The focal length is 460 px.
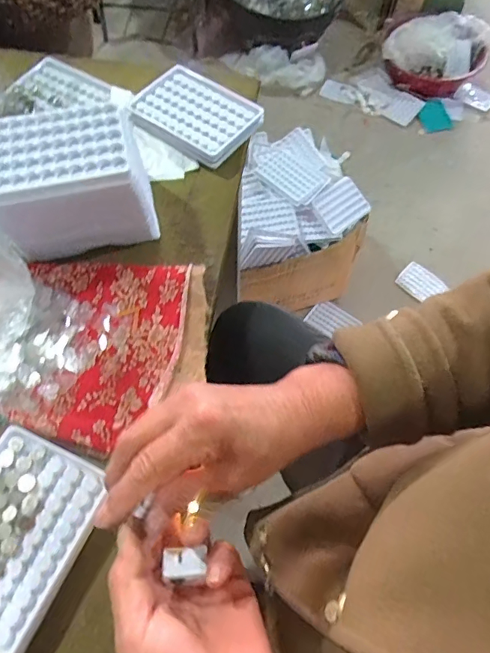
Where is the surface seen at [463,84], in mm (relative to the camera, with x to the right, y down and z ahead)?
(745, -825, 1579)

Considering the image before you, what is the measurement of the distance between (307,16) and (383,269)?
3.101 ft

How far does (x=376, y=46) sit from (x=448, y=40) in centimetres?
30.2

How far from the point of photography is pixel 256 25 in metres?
1.56

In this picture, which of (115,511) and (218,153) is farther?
(218,153)

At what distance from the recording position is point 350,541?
369 millimetres

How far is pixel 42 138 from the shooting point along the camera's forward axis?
38.6 cm

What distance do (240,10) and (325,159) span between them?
906mm

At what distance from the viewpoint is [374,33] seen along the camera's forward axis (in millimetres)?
1773

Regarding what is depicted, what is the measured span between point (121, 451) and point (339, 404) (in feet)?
0.46

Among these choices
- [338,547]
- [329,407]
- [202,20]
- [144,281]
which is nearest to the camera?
[329,407]

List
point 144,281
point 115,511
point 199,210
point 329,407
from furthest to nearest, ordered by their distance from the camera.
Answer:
point 199,210 > point 144,281 > point 329,407 > point 115,511

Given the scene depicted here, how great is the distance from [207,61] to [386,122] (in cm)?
70.3

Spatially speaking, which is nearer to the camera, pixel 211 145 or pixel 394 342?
pixel 394 342

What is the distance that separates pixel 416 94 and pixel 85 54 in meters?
1.16

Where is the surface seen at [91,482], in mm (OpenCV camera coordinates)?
(-115, 117, 345)

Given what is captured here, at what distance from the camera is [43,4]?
0.70 meters

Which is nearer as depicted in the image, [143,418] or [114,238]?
[143,418]

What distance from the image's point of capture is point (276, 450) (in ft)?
0.93

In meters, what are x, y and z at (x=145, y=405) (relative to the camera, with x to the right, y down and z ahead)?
(-0.080, 0.064, 0.372)

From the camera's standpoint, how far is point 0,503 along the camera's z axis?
330 mm

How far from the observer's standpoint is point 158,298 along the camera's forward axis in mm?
415

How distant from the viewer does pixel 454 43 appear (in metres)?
1.54
